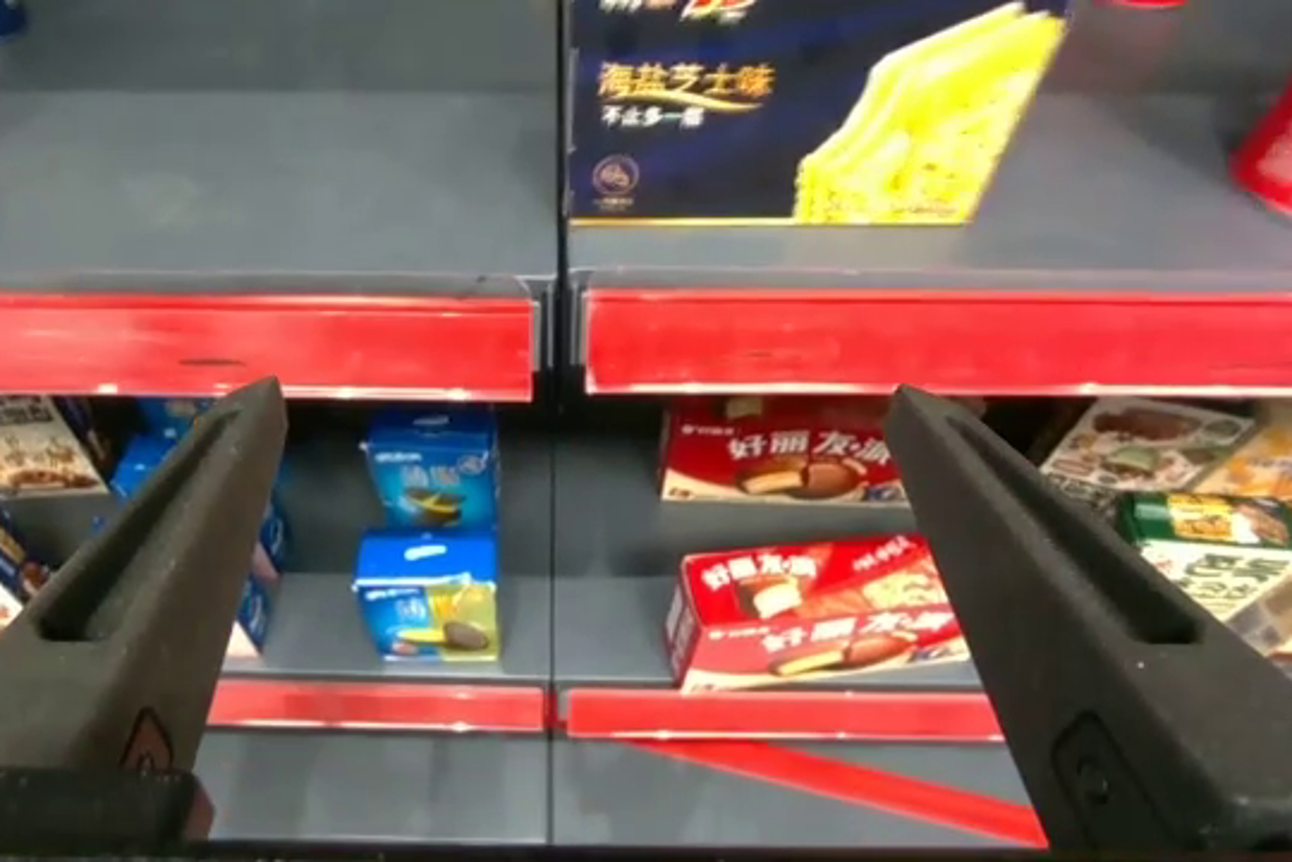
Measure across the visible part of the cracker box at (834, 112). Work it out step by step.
Real span ≈ 14.5 cm
Opposite edges: (570, 112), (1022, 112)
Span in the image = 1022 − 570 = 452 px
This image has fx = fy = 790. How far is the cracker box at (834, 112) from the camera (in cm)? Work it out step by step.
Depth = focal length × real span ÷ span in the image = 790 × 14.5 ÷ 452 = 25.3 cm
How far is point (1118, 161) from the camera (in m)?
0.307
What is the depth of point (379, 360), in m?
0.280
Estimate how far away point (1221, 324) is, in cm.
26.9
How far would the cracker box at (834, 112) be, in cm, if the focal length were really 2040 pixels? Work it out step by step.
Depth = focal length × real span ÷ span in the image = 2040 × 14.5 ÷ 452 = 65.4 cm
